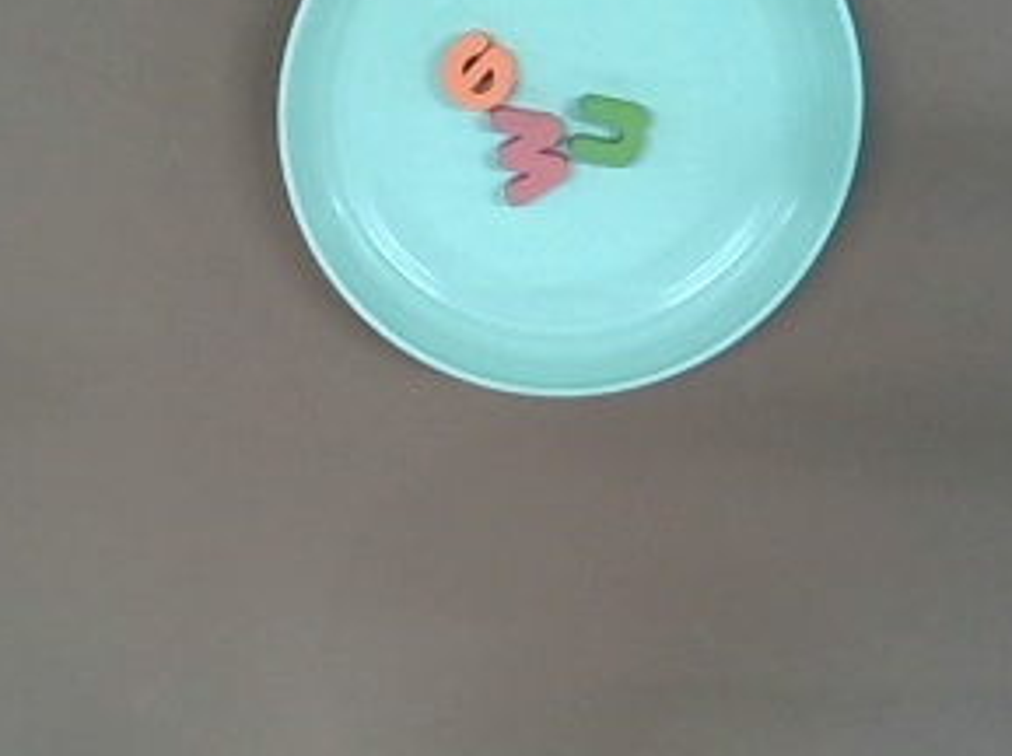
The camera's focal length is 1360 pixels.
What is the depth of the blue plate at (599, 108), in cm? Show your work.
Physical span ≈ 19.5 cm
Edge pixels: (281, 108), (859, 108)
Apparent span = 859 − 281 = 578 px
Depth = focal length × physical span / apparent span = 1360 × 19.5 / 578 = 45.9 cm
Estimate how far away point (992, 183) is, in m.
0.490
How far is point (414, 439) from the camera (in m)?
0.540
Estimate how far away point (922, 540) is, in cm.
55.2
